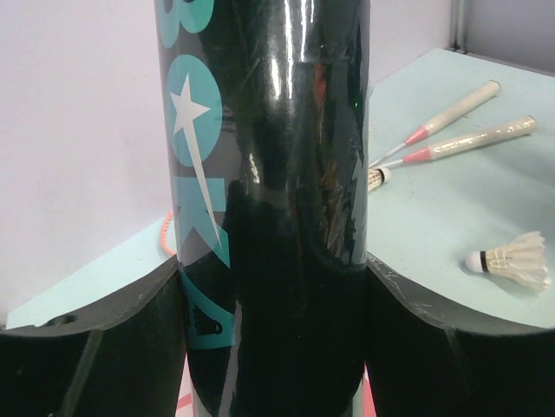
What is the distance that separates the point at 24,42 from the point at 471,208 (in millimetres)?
668

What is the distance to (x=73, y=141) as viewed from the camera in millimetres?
551

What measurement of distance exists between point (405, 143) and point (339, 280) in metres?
0.574

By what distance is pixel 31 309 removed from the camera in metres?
0.637

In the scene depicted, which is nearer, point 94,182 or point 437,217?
point 437,217

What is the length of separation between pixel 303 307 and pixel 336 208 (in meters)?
0.029

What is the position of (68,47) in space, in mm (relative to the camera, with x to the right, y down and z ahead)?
(-306, -236, 483)

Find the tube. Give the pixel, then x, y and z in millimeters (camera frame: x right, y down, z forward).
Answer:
(269, 164), at (-3, -12, 88)

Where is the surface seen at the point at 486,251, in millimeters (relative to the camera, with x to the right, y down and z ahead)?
(256, 50, 418)

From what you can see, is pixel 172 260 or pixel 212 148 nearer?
pixel 212 148

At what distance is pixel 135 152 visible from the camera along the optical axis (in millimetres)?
609

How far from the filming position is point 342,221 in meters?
0.097

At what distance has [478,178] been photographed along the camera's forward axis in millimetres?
522

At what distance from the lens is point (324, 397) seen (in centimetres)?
10.2

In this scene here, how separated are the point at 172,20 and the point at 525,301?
1.509ft

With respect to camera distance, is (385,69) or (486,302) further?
(385,69)

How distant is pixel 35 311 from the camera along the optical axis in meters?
0.632

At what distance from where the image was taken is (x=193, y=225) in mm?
99
